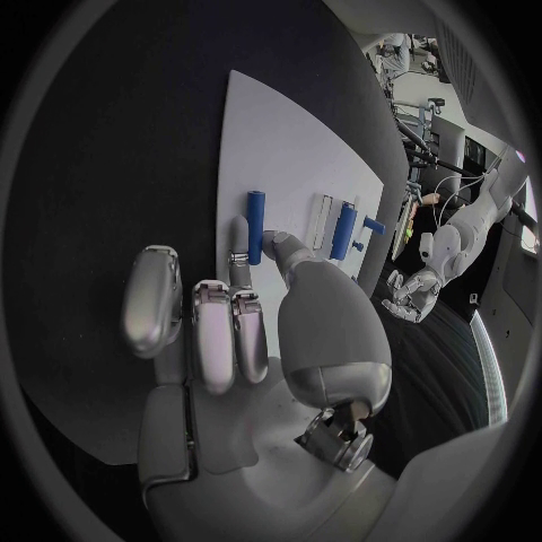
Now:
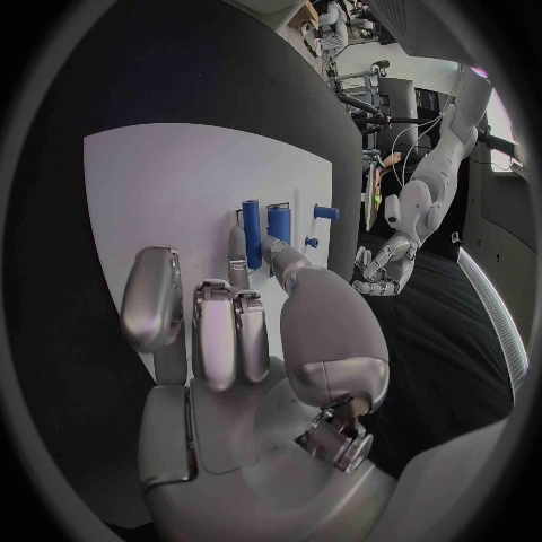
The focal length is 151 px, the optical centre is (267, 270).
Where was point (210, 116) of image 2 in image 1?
[318, 110]
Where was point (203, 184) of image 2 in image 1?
[305, 162]
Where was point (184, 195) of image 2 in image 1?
[291, 163]
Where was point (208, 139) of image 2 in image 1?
[315, 128]
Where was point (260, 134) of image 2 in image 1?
[344, 141]
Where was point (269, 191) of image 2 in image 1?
[341, 190]
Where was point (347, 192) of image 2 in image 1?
[387, 215]
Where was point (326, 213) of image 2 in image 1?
[374, 226]
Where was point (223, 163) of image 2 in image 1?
[320, 152]
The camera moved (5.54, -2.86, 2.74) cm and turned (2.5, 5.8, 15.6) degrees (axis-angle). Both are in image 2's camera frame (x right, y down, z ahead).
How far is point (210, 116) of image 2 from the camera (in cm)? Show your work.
Same point in image 1: (318, 110)
Lens distortion: too large to triangulate
Depth ~ 10.4 cm
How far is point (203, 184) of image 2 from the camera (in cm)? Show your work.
Same point in image 1: (305, 162)
Lens distortion: too large to triangulate
Depth ~ 11.6 cm
